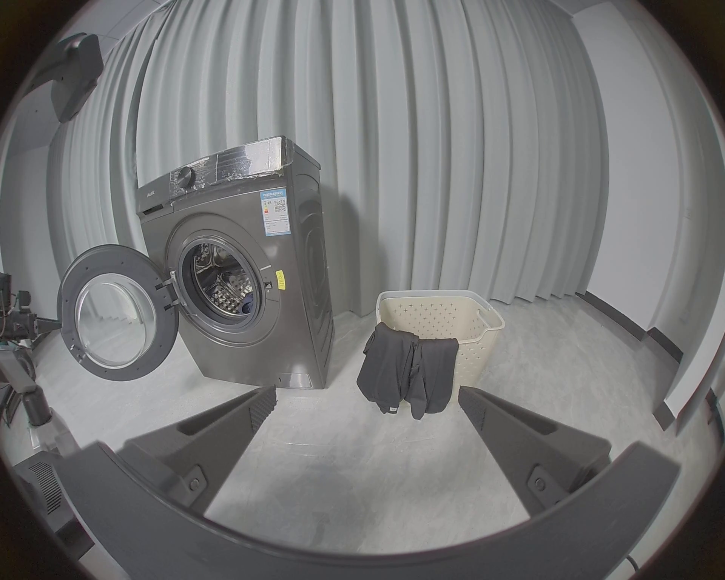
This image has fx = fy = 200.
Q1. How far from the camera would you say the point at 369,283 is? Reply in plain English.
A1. Roughly 114.4 cm from the viewpoint.

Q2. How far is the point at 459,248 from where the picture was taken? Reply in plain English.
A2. The depth is 105.9 cm.

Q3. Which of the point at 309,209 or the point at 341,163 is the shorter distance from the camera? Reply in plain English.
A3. The point at 309,209 is nearer.

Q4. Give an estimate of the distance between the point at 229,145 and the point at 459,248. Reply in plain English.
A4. Just about 139.0 cm.

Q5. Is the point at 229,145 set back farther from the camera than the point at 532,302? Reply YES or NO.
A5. NO

